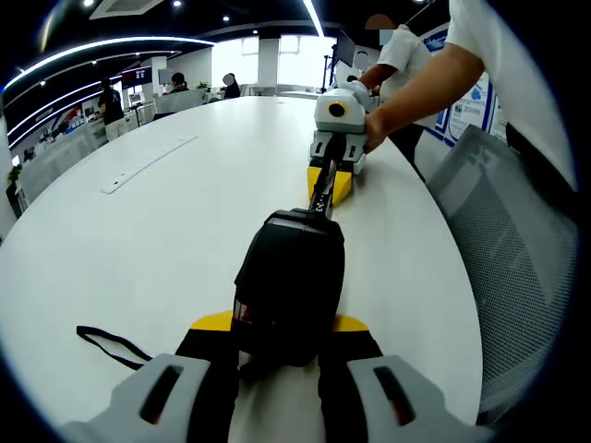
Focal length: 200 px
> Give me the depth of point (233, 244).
Roughly 7.2 inches.
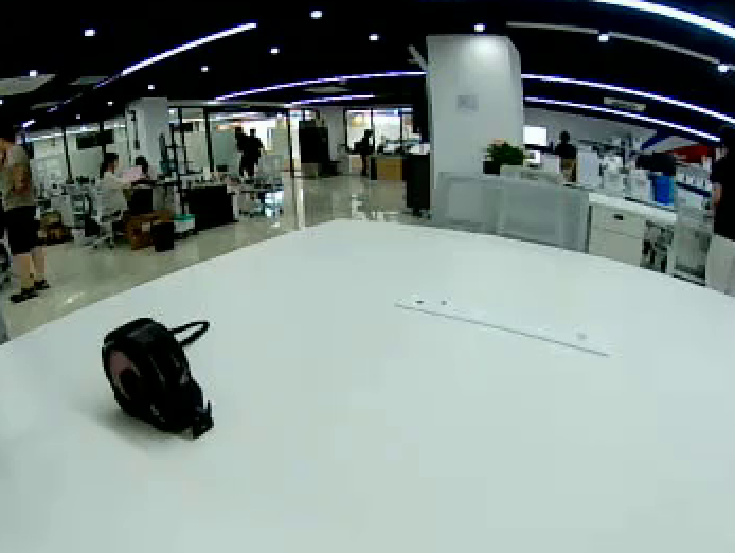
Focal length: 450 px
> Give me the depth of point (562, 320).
Roughly 23.1 inches.
